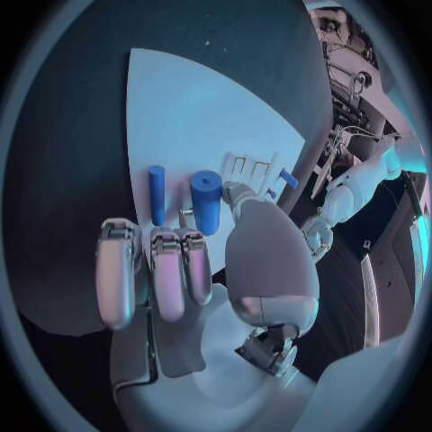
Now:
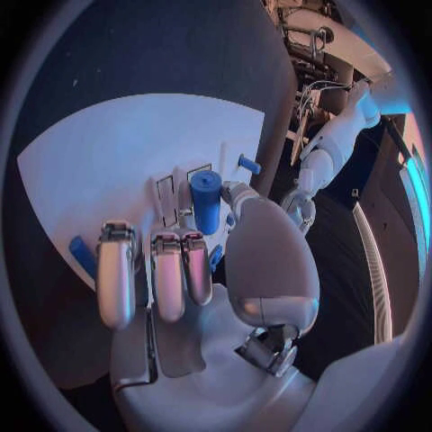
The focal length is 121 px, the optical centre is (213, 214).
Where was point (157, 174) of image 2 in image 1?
[233, 151]
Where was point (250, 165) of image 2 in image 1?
[289, 178]
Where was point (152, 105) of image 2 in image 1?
[246, 97]
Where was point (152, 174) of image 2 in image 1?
[230, 149]
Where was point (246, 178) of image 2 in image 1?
[279, 191]
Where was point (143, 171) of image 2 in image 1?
[226, 143]
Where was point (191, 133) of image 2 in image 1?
[261, 133]
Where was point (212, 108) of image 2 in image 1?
[277, 121]
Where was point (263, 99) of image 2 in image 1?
[307, 127]
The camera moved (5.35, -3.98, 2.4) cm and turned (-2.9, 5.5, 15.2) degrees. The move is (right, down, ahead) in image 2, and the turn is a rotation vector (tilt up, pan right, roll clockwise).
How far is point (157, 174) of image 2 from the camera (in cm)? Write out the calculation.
Same point in image 1: (233, 151)
Lens distortion: too large to triangulate
Estimated depth ~ 11.9 cm
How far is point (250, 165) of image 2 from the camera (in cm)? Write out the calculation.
Same point in image 1: (289, 178)
Lens distortion: too large to triangulate
Estimated depth ~ 21.5 cm
